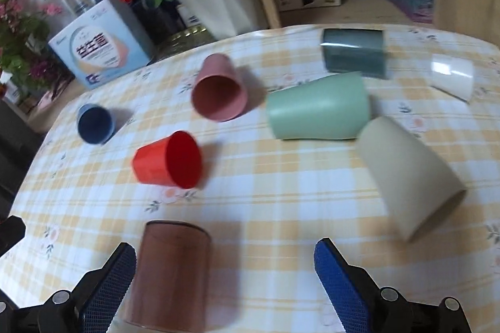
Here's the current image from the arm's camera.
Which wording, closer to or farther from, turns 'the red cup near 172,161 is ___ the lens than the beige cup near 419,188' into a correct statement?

Farther from

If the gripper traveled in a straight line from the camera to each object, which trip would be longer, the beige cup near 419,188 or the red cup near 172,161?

The red cup

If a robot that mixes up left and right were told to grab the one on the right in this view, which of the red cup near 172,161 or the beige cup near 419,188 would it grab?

The red cup

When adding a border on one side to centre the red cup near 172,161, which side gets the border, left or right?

Left

